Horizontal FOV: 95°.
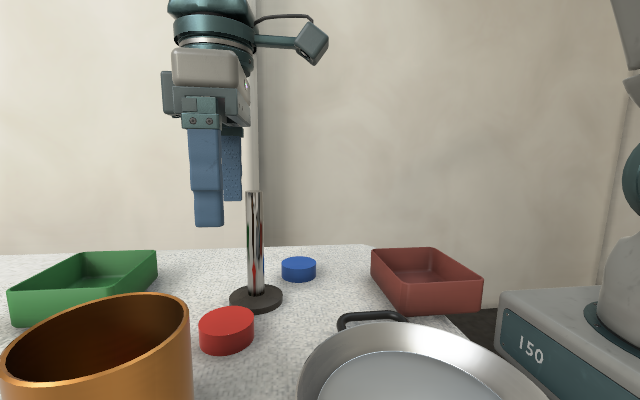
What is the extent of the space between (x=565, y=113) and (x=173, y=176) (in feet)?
6.462

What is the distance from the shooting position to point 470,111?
4.965ft

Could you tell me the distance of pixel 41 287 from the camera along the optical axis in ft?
1.197

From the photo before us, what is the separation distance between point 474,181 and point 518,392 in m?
1.535

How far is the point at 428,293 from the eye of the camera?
13.91 inches

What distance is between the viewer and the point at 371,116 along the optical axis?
4.743ft

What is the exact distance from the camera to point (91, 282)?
43.3 cm

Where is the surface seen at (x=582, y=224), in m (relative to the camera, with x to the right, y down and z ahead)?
(1.541, 0.144, 1.725)

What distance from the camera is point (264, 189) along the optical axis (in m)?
1.431

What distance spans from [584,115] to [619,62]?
0.327 metres

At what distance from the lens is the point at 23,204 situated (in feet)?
3.302

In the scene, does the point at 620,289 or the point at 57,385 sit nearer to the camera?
the point at 57,385

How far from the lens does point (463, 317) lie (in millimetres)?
1630

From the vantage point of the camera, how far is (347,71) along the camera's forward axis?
4.575 ft

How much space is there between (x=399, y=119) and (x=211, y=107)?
1.387m

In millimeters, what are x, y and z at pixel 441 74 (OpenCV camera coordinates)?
(604, -624, 1460)

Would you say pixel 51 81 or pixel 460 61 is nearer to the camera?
pixel 51 81

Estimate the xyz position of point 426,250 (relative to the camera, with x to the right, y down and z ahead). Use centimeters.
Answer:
(17.6, 8.3, 48.5)

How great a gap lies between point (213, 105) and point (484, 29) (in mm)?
1716

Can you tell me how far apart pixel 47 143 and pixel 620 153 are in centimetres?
271.2

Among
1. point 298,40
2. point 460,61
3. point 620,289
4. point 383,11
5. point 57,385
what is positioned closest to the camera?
point 57,385

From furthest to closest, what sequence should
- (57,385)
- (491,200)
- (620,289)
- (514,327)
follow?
(491,200)
(514,327)
(620,289)
(57,385)

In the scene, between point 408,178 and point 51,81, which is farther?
point 408,178
